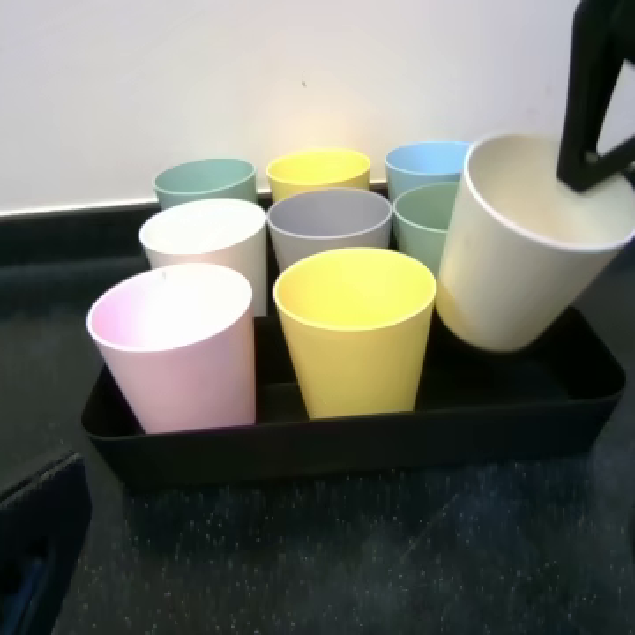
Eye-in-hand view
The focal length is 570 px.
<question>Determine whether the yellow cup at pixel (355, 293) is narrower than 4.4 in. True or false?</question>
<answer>True.</answer>
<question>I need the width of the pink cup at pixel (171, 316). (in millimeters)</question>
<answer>67 mm.</answer>
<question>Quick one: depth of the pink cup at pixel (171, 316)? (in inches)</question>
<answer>11.8 in.</answer>
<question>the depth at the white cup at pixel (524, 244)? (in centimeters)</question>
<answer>23.0 cm.</answer>
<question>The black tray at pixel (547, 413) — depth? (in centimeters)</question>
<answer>26.9 cm.</answer>
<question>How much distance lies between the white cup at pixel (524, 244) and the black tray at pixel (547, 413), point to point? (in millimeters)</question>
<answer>87 mm.</answer>
